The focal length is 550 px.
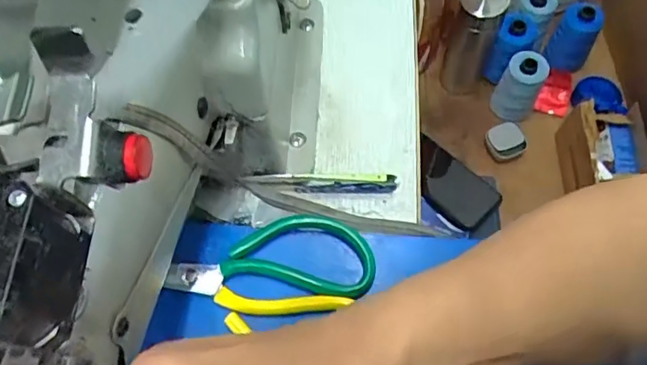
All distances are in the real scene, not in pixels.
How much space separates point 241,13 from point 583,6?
2.118 feet

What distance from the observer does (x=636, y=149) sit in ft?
2.451

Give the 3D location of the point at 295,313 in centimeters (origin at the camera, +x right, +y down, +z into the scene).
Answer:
(-1.9, 8.8, 36.7)

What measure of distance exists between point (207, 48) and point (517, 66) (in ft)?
1.977

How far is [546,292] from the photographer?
26.6 cm

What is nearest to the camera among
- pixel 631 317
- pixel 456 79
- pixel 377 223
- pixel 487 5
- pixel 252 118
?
pixel 631 317

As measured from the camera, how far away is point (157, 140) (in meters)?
0.275

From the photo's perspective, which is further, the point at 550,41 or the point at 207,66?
the point at 550,41

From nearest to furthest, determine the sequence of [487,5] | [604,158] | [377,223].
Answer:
[377,223] → [487,5] → [604,158]

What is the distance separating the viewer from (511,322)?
25.5 centimetres

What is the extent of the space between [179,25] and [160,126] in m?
0.057

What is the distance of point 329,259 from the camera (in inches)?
15.06

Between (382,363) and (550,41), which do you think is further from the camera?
(550,41)

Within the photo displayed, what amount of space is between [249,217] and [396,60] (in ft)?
0.715

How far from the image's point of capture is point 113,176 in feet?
0.566

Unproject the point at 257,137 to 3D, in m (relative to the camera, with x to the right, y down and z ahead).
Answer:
(-0.044, -0.030, 0.366)

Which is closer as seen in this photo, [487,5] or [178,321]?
[178,321]

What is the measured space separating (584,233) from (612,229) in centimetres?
1.5

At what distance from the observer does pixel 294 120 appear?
45.3 cm

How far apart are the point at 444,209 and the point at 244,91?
0.590m

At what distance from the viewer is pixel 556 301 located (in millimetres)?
268

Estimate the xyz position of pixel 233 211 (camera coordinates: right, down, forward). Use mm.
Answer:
(-70, 23, 427)

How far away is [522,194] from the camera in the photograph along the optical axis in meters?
0.822
